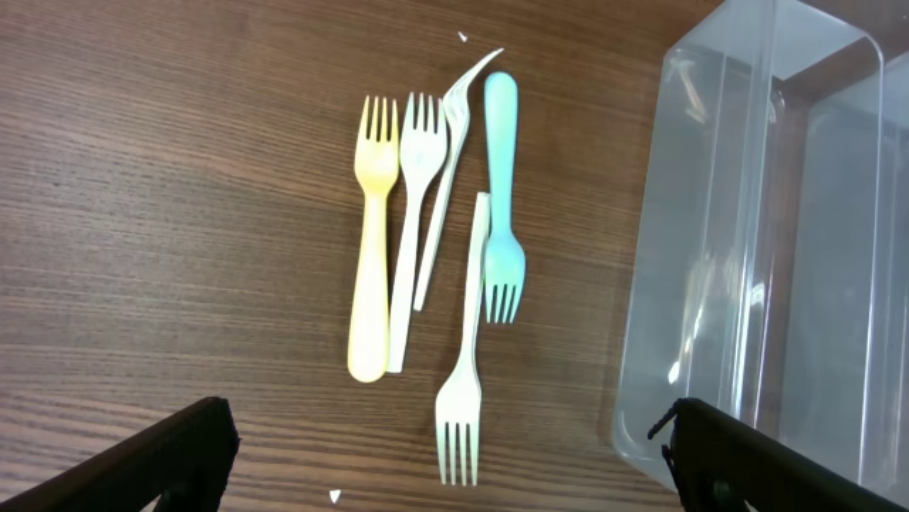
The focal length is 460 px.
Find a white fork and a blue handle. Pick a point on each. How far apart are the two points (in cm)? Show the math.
White fork: pixel (423, 137), depth ≈ 26.6 cm
Blue handle: pixel (500, 98), depth ≈ 29.1 cm
Gap in the image plane ≈ 5.6 cm
Depth gap = 29.1 - 26.6 = 2.5 cm
Distance = √(gap in the image plane² + depth gap²) = √(5.6² + 2.5²) = 6.1 cm
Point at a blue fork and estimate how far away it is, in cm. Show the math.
Pixel: (506, 260)
Opposite edges: (504, 73), (504, 322)
Apparent size = 322 - 73 = 249 px
Actual size ≈ 15.7 cm
Depth = focal length · actual size / apparent size = 460 · 15.7 / 249 = 29.0 cm
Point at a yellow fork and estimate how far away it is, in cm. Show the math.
Pixel: (377, 147)
Opposite edges: (368, 382), (379, 109)
Apparent size = √((379 - 368)² + (382 - 109)²) = 273 px
Actual size ≈ 15.8 cm
Depth = focal length · actual size / apparent size = 460 · 15.8 / 273 = 26.6 cm
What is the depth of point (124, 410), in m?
0.225
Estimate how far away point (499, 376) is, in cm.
27.6
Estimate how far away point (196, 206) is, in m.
0.244
